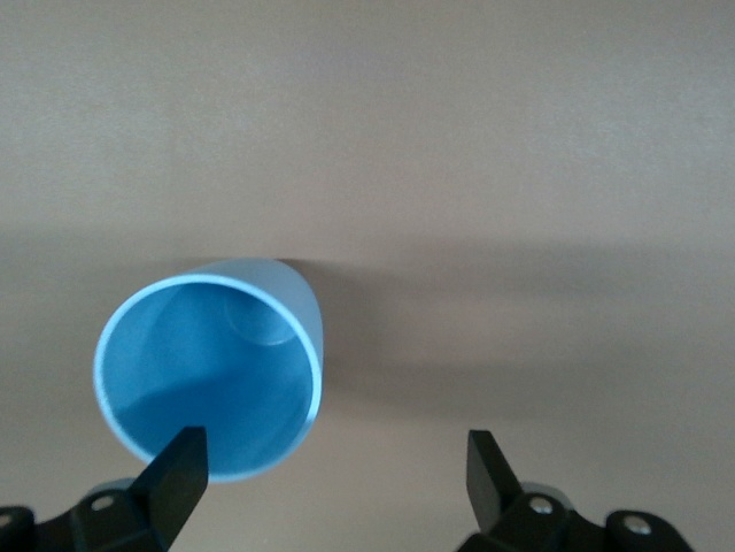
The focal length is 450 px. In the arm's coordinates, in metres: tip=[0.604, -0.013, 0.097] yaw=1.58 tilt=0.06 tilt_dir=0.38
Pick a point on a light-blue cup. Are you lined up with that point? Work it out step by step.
Light-blue cup: pixel (213, 347)
Spot straight below the gripper: (346, 350)
Offset right in the image ≈ -0.070 m
Offset up in the image ≈ 0.011 m
Image right, in the arm's axes = (cos(yaw), sin(yaw)) = (cos(1.58), sin(1.58)) = (-0.009, 1.000)
Image up, in the arm's axes = (-sin(yaw), cos(yaw)) = (-1.000, -0.009)
Move = offset right * image right + offset up * image up = -0.070 * (-0.009, 1.000) + 0.011 * (-1.000, -0.009) = (-0.010, -0.070) m
New position = tip + move = (0.604, -0.013) + (-0.010, -0.070) = (0.594, -0.083) m
Distance to move = sqrt((-0.010)^2 + (-0.070)^2) = 0.071 m
Lined up (within 0.02 m)? 0.071 >= 0.02, so no
